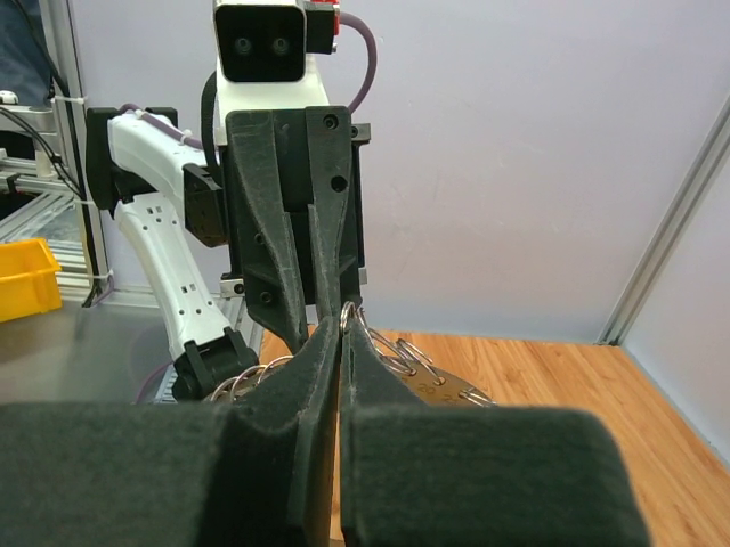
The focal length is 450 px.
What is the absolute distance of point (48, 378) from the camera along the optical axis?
23.84 inches

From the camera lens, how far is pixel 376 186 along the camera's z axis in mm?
752

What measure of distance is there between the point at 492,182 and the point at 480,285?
20.7 centimetres

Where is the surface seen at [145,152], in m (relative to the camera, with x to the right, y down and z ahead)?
(-0.213, -0.117, 0.435)

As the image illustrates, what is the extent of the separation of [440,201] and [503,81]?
8.29 inches

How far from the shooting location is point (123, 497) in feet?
0.10

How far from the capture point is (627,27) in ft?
2.15

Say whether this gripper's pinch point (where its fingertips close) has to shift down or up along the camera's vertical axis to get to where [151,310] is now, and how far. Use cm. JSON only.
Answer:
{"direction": "down", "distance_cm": 5.0}

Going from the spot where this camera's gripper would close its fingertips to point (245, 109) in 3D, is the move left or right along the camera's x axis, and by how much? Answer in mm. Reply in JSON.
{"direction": "left", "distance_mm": 50}

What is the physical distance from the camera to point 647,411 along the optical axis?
739mm

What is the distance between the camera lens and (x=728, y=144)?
725 millimetres

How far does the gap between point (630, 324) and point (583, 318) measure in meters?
0.09

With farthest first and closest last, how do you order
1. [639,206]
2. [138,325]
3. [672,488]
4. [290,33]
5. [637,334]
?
[637,334], [639,206], [138,325], [672,488], [290,33]

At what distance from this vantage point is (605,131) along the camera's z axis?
730 millimetres

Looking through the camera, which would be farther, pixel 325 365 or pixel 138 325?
pixel 138 325

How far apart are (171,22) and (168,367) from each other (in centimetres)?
49.3

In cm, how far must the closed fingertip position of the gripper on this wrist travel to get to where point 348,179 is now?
8.4

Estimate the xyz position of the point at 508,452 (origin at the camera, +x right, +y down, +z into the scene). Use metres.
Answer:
(0.010, 0.013, 0.031)

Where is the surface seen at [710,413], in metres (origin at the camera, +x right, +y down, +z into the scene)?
(0.571, 0.234, 0.720)

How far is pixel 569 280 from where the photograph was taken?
0.87 m

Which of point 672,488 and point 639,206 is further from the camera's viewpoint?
point 639,206

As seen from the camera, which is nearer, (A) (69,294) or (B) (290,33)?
(B) (290,33)

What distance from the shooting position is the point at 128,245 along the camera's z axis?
30.10 inches

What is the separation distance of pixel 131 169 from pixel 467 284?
0.61m

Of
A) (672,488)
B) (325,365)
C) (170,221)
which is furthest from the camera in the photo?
(672,488)

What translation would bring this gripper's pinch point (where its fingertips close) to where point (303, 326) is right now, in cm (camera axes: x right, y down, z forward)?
(-1.5, 0.1, 1.8)

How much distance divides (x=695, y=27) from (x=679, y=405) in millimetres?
610
